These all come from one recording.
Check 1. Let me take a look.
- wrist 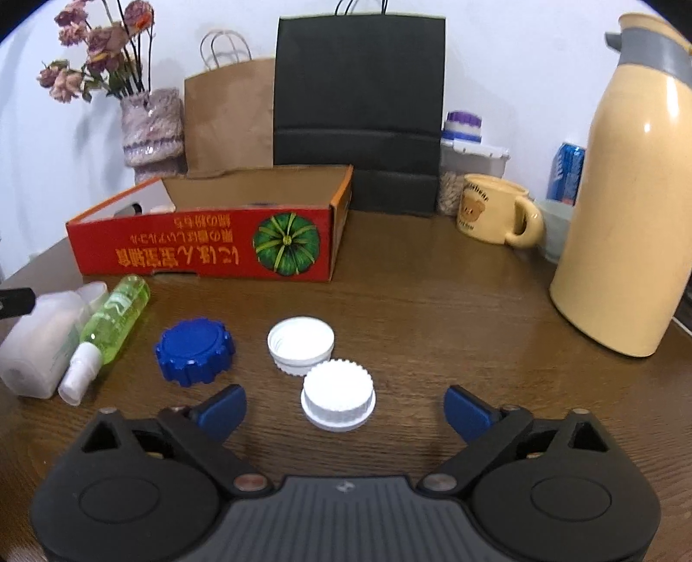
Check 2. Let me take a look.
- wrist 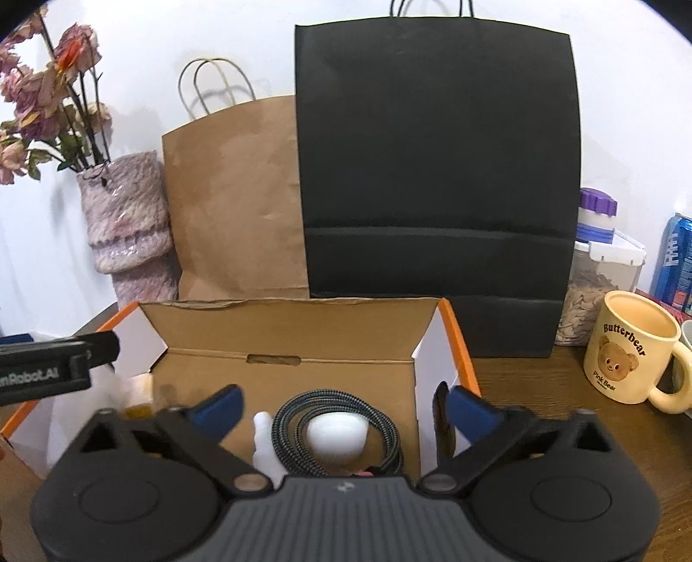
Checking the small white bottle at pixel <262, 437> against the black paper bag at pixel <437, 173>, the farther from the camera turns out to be the black paper bag.
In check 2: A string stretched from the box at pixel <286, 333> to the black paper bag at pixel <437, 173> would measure 20 cm.
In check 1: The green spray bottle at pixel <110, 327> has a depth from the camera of 19 cm.
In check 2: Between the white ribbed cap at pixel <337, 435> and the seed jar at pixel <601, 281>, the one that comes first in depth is the white ribbed cap.
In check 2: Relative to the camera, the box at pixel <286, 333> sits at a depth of 31 cm.
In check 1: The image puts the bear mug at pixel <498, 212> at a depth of 37 cm.
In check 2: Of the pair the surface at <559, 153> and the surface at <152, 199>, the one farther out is the surface at <152, 199>.
